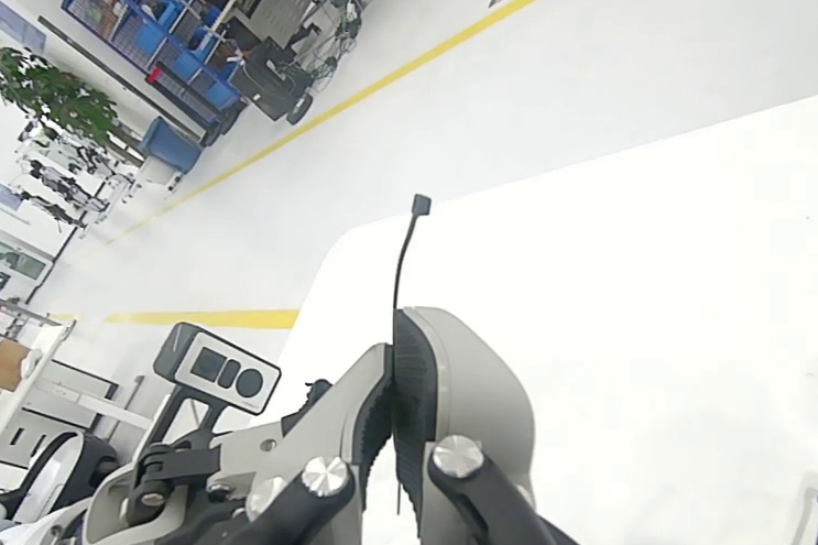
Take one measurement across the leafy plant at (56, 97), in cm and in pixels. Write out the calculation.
Physical size ~ 53.5 cm
Edges: (43, 120), (70, 73)
Size in pixels = sqrt((70 - 43)**2 + (120 - 73)**2) = 54 px
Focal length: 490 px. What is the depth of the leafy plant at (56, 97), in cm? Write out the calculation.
Distance from the camera = focal length * physical size / size in pixels = 490 * 53.5 / 54 = 485.5 cm
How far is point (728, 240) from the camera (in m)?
0.291
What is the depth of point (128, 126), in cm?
492.0
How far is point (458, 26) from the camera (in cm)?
239.4
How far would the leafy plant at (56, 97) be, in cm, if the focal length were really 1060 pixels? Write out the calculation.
Distance from the camera = focal length * physical size / size in pixels = 1060 * 53.5 / 54 = 1050.2 cm
